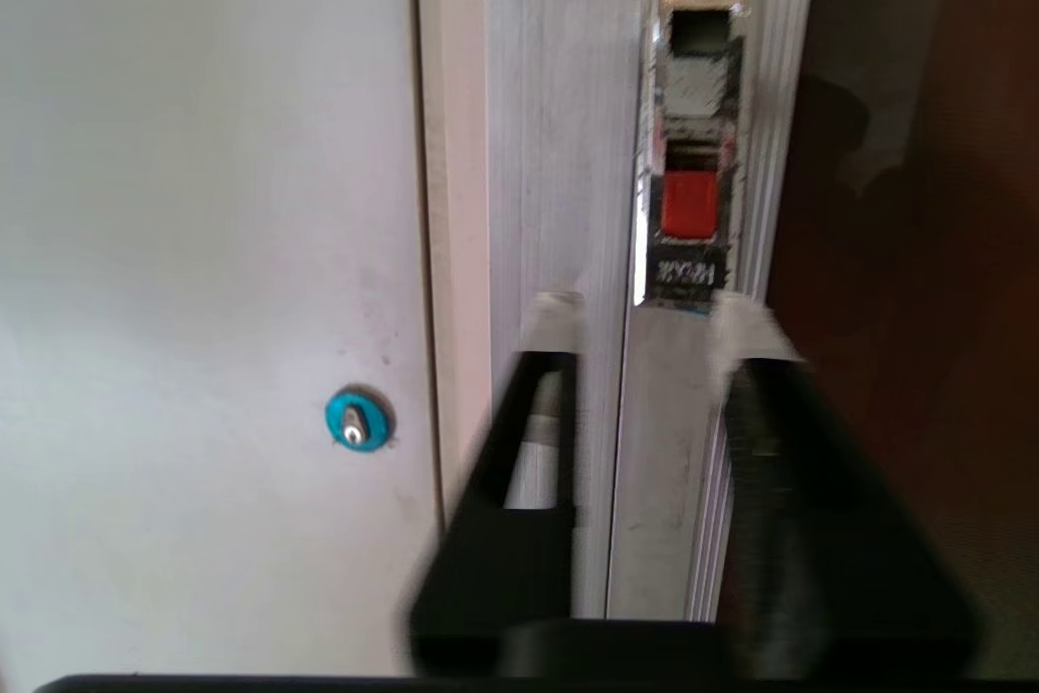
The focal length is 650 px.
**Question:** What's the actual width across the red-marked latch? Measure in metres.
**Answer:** 0.012

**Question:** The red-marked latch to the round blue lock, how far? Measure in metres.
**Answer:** 0.389

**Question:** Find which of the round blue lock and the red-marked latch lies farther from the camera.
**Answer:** round blue lock

